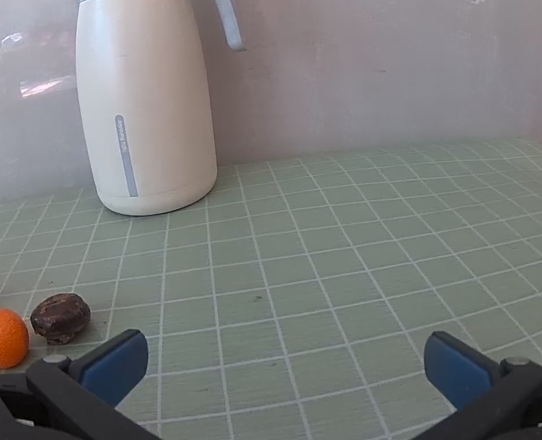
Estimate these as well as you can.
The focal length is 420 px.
Q1. Which is at less depth: the loose fruits located at (1, 338) or the jug located at (145, 84)?
A1. the loose fruits

Q2. Camera-to-point (381, 326) range?
A2. approximately 9.9 in

Q3. Say how much deeper point (125, 89) sits than point (226, 340).
A3. approximately 3.7 in

Q4. Depth difference? point (486, 12) vs. point (512, 341).
A4. approximately 9.8 in

Q5. Find the depth of point (404, 341).
A5. approximately 9.4 in

Q6. Distance of the loose fruits located at (1, 338) relative to the jug located at (145, 84)?
A6. approximately 9.3 in

